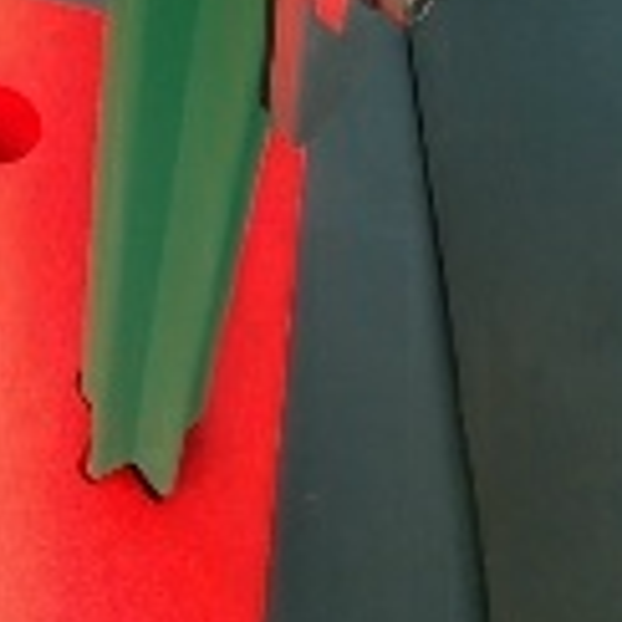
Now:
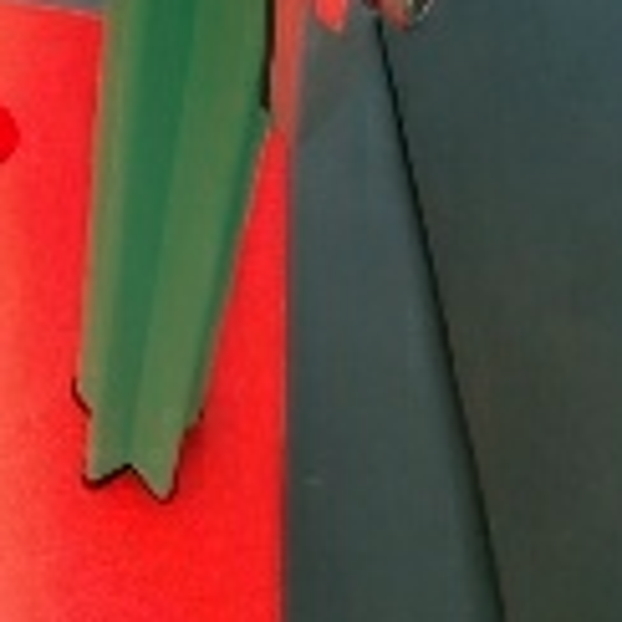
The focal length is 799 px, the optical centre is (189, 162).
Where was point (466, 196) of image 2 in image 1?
[484, 229]
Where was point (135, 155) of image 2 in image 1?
[134, 164]
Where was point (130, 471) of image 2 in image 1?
[129, 468]
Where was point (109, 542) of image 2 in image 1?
[102, 533]
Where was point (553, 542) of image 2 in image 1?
[547, 585]
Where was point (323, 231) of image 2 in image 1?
[340, 251]
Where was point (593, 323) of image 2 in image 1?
[603, 370]
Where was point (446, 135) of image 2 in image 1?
[468, 166]
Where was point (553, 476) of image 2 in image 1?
[552, 519]
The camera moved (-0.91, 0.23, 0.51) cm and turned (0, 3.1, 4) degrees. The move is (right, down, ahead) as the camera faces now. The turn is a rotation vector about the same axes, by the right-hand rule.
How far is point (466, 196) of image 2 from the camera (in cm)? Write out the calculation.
Same point in image 1: (484, 229)
Lens distortion: small, but non-square pixels can throw off triangulation
Depth ≈ 31.0 cm
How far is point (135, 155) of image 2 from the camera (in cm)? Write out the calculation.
Same point in image 1: (134, 164)
Lens distortion: small
Corrected for the turn = (134, 164) rotated by (0, -3.1, -4) degrees = (91, 169)
Shift in x = 91 − 135 = -44 px
Pixels from centre = 91 − 189 = -98 px
Depth = (focal length × move right − pixels from centre × move ahead) / shift = (799 × (-0.91) − (-98) × 0.51) / (-44) = (-727.09 − (-49.98)) / (-44) = -677.11 / (-44) = 15.4 cm
